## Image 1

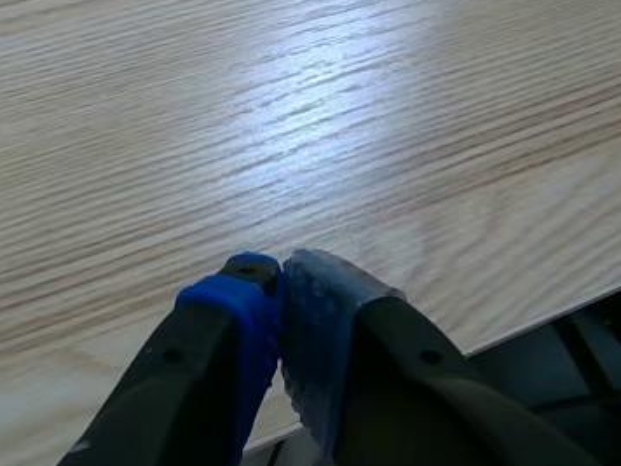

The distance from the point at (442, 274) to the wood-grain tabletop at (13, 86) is 11.6cm.
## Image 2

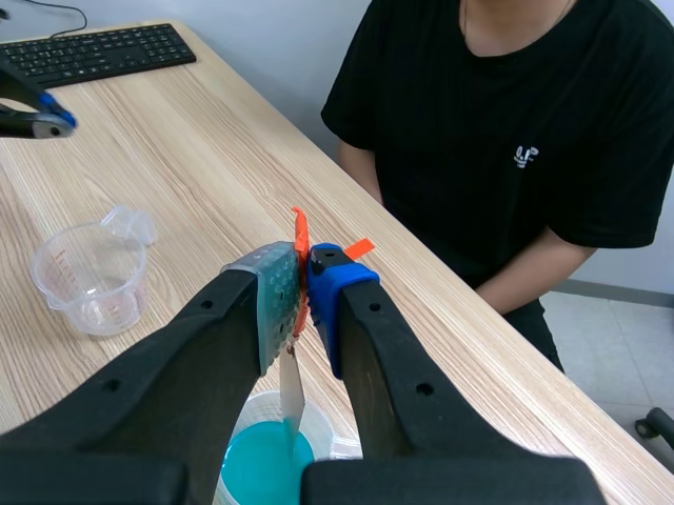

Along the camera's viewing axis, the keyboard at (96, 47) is 69.5cm out.
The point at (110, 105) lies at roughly 63.5cm from the camera.
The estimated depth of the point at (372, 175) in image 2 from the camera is 73.5cm.
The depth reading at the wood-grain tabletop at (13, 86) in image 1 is 16.6cm.
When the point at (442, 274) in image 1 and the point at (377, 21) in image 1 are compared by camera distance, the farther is the point at (377, 21) in image 1.
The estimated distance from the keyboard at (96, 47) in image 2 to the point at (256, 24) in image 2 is 30.4cm.
